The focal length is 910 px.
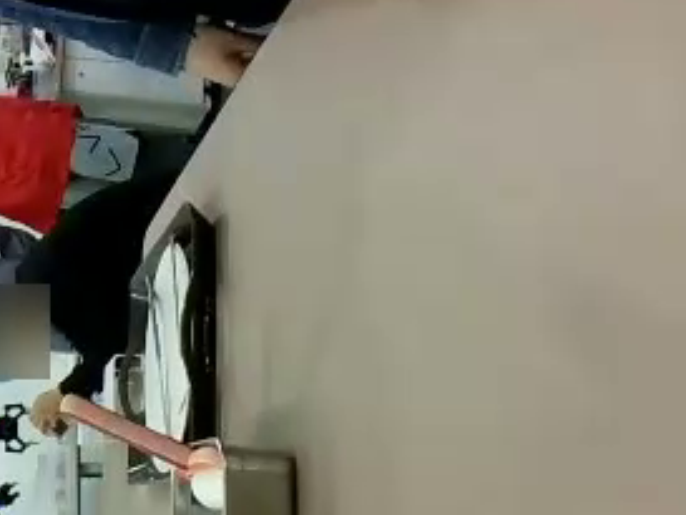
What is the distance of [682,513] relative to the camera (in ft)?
0.94

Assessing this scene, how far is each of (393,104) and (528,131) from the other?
5.74 inches

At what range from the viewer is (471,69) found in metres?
0.45

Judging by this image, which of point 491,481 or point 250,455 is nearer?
point 491,481

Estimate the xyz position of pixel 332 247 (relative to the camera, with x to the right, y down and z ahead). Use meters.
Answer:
(-0.006, -0.007, 0.607)

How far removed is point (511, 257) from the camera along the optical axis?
0.41m

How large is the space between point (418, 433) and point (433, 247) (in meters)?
0.10

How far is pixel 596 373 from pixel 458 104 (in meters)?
0.17

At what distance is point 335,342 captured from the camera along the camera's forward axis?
59.2cm

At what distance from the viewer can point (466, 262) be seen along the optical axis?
17.58 inches

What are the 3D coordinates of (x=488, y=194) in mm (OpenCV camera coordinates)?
(69, -30, 429)

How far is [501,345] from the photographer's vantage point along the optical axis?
16.12 inches

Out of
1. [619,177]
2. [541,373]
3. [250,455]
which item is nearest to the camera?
[619,177]

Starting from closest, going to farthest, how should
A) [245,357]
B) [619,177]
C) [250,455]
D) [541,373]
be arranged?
1. [619,177]
2. [541,373]
3. [250,455]
4. [245,357]

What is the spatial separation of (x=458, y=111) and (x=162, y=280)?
0.66 metres

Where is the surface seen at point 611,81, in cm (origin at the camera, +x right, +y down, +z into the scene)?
(10.7, -7.0, 34.7)

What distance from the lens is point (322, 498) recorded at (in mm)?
586

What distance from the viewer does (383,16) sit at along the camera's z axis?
55.5cm

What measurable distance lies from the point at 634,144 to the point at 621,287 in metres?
0.05

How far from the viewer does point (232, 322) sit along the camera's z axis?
824 millimetres

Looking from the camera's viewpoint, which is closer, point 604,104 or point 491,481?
point 604,104

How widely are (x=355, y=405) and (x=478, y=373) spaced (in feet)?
0.47
